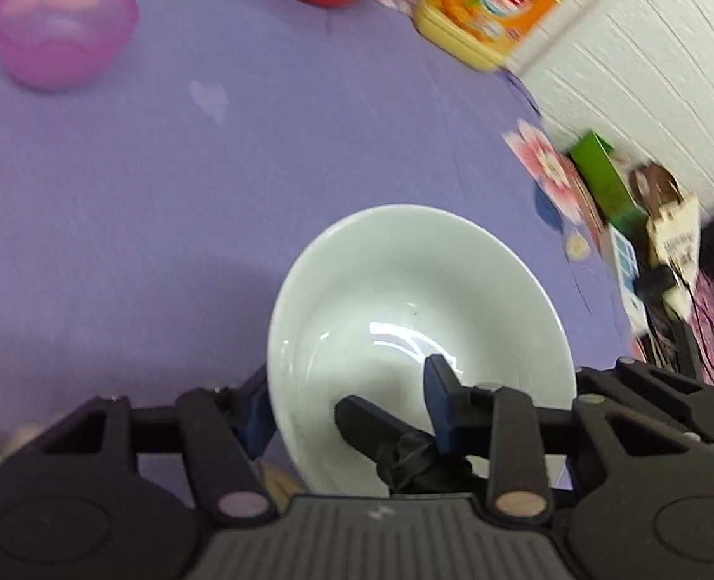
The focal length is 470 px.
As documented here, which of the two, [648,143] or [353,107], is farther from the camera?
[648,143]

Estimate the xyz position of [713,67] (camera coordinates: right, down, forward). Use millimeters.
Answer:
(710, -432, 667)

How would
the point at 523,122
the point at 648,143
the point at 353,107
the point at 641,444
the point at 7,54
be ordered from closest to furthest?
the point at 641,444 → the point at 7,54 → the point at 353,107 → the point at 523,122 → the point at 648,143

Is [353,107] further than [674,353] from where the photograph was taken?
No

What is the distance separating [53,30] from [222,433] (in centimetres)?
30.9

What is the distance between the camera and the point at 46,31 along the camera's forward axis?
232mm

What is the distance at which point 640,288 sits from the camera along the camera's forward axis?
643mm

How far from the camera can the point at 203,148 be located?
10.70 inches

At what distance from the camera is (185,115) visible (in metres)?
0.28

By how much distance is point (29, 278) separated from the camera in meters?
0.18

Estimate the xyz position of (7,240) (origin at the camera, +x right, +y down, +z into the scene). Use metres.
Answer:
(-0.168, -0.019, 0.181)

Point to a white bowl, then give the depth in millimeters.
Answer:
[421, 287], 180 millimeters

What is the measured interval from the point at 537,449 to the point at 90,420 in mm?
87

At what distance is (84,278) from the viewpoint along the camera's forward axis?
197mm

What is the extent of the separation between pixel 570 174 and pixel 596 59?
0.732 feet

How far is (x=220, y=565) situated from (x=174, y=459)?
0.15 metres

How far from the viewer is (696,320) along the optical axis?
0.87 metres

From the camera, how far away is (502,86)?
2.006 feet
